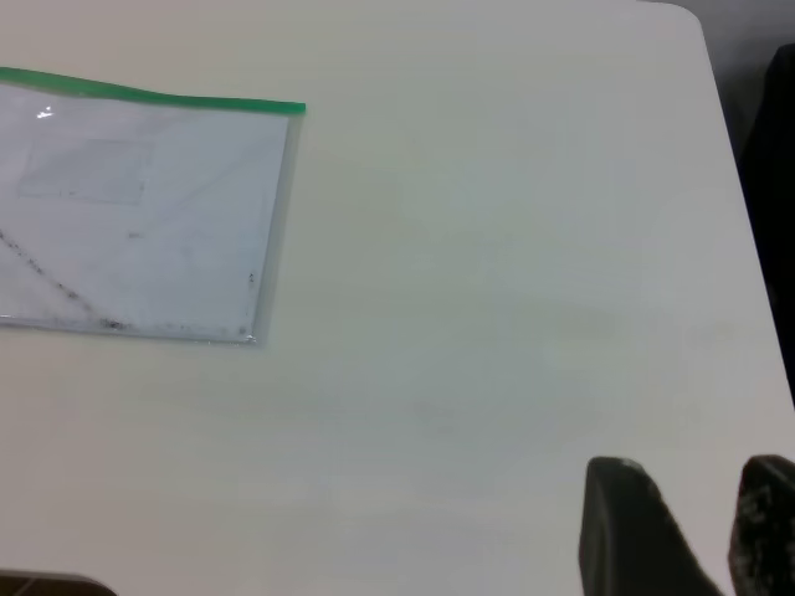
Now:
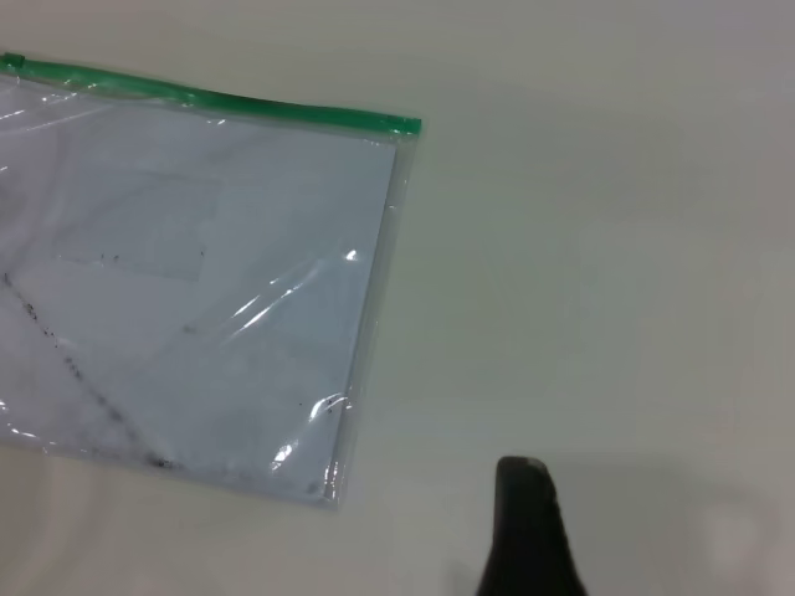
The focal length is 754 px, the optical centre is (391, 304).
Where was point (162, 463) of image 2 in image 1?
[113, 324]
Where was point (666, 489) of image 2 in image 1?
[503, 309]
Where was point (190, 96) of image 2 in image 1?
[126, 93]
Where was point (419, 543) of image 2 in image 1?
[328, 359]
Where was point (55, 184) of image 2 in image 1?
[18, 148]
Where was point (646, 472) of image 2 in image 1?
[488, 300]
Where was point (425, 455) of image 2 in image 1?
[327, 303]
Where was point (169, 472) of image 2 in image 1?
[119, 331]
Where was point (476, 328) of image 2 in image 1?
[357, 223]
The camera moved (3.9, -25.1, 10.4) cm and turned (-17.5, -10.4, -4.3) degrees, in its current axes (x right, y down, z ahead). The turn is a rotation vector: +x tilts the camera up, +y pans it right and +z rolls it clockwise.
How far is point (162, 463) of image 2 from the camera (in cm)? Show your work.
In image 1: (113, 324)
Lens distortion: small
Without the rotation = (113, 324) rotated by (17.5, 10.4, 4.3) degrees = (261, 76)
Disparity in y = 76 - 463 = -387 px
Pixels from centre = 76 - 304 = -228 px
Depth = (focal length * move down - pixels from centre * move ahead) / disparity = (754 * (-25.1) - (-228) * 10.4) / (-387) = (-18925.4 - (-2371.2)) / (-387) = -16554.2 / (-387) = 42.8 cm
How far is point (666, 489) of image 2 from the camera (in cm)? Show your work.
In image 1: (503, 309)
Lens distortion: small
Without the rotation = (503, 309) rotated by (17.5, 10.4, 4.3) degrees = (666, 81)
Disparity in y = 81 - 489 = -408 px
Pixels from centre = 81 - 304 = -223 px
Depth = (focal length * move down - pixels from centre * move ahead) / disparity = (754 * (-25.1) - (-223) * 10.4) / (-408) = (-18925.4 - (-2319.2)) / (-408) = -16606.2 / (-408) = 40.7 cm
